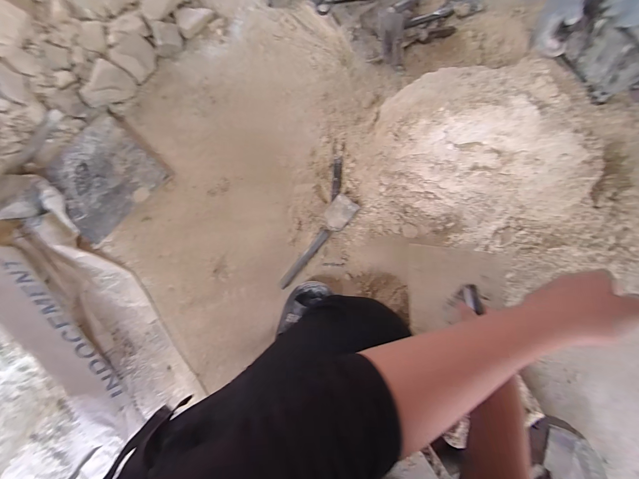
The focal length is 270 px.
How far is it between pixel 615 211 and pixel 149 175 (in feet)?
3.878

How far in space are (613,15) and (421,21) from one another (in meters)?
0.396

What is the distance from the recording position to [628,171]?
25.99 inches

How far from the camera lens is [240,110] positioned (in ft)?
2.354

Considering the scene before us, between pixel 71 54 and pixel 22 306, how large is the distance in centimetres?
61.4

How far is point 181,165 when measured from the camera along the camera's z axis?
686mm

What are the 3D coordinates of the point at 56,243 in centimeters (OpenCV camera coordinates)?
(-62.5, 1.0, 64.2)

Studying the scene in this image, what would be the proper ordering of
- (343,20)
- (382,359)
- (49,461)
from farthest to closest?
(343,20) → (49,461) → (382,359)

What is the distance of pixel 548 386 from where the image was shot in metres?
0.663

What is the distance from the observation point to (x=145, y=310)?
644 millimetres

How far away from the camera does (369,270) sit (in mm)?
655

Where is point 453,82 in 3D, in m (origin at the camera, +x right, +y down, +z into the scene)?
(0.273, -0.320, 0.550)

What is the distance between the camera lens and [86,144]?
68.1cm

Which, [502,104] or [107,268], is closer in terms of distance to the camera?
[502,104]

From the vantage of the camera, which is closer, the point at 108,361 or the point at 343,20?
the point at 108,361

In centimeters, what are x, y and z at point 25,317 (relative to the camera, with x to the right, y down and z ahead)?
(-58.5, 15.6, 53.7)

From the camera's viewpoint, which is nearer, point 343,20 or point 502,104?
point 502,104

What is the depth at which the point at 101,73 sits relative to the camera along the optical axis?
66.3cm

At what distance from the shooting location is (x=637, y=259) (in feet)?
2.219

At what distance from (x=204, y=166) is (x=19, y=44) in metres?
0.498

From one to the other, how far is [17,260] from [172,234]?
32.0 cm

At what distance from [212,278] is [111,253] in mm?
255

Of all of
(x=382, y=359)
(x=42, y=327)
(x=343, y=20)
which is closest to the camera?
(x=382, y=359)
